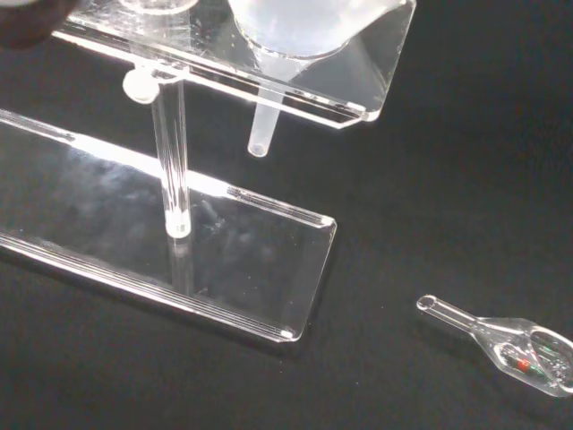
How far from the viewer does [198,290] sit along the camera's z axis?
1.147ft

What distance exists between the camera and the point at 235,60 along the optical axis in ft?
0.661

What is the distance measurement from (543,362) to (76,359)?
0.923 ft

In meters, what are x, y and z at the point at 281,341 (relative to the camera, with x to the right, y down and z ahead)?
(-0.005, 0.078, 0.338)

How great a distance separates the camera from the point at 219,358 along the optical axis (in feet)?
1.075

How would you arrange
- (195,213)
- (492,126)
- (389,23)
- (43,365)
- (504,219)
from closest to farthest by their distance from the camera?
(389,23), (43,365), (195,213), (504,219), (492,126)

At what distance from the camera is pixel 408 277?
0.376m

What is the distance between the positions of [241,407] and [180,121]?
0.164 meters

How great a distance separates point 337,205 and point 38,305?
8.23 inches

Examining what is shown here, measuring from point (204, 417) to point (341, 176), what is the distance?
0.202 meters

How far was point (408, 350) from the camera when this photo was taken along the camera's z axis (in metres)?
0.346

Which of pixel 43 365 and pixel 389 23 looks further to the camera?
pixel 43 365

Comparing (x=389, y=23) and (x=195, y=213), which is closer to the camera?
(x=389, y=23)

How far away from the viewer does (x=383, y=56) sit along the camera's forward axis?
0.684 ft

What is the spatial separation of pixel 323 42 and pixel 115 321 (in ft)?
0.716

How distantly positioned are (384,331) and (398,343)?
0.037 ft

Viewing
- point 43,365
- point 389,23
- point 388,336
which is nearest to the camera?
point 389,23

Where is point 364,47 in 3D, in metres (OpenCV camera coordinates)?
(0.029, -0.065, 0.211)

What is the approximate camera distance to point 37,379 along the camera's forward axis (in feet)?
1.011

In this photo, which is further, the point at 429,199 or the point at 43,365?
the point at 429,199

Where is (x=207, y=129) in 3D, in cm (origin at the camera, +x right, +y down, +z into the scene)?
(-6.4, -6.8, 42.8)

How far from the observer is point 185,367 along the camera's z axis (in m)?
0.322

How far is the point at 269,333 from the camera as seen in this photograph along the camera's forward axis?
34.0cm
